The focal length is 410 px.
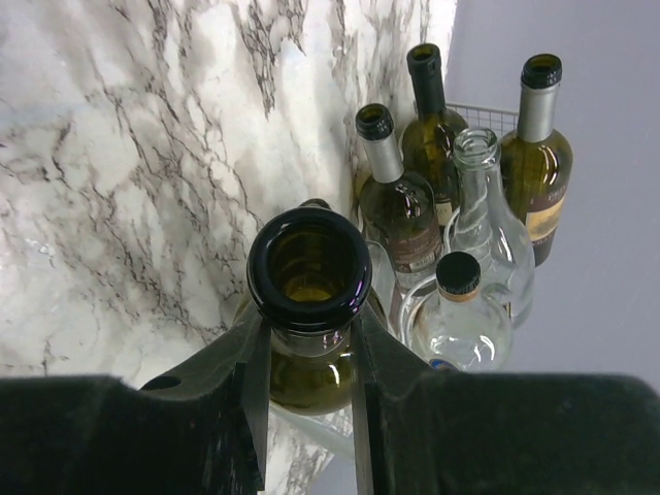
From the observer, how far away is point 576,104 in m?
0.469

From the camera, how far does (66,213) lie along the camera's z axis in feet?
0.653

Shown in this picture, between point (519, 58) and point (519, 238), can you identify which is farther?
point (519, 58)

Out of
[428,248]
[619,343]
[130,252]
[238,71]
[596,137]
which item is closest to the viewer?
[130,252]

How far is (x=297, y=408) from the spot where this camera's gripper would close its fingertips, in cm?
4.6

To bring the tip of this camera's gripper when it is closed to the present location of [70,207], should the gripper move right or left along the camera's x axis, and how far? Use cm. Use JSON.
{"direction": "left", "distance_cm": 12.5}

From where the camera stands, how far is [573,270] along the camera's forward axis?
1.859 ft

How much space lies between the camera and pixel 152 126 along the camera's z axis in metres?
0.221

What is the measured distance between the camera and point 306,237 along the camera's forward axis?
121 millimetres

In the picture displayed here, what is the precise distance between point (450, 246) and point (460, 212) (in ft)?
0.135

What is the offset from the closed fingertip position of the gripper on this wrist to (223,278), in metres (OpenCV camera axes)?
(-0.077, 0.002, 0.157)

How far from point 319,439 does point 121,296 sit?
0.676 feet

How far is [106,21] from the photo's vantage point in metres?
0.186

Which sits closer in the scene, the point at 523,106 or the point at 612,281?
the point at 523,106

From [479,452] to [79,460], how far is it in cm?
3.2

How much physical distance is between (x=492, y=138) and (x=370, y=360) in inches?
9.50

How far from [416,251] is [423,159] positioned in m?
0.099

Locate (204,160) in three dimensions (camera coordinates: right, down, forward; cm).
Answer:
(-8.2, -5.7, 25.6)

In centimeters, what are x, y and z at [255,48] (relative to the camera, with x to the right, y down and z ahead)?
(-5.1, -13.0, 26.0)

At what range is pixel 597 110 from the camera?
0.460m

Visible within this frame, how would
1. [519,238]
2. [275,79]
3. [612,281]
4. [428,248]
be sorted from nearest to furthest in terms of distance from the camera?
[275,79], [519,238], [428,248], [612,281]

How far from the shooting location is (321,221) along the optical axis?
11.6cm

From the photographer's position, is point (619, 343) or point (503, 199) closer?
point (503, 199)

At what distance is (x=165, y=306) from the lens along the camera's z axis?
0.269 m

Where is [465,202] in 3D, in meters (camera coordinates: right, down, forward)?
(0.107, -0.039, 0.327)

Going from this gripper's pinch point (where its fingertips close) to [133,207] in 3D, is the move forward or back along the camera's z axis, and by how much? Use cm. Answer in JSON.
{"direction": "forward", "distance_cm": 7.8}

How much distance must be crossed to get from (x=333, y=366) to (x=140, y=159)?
0.517 feet
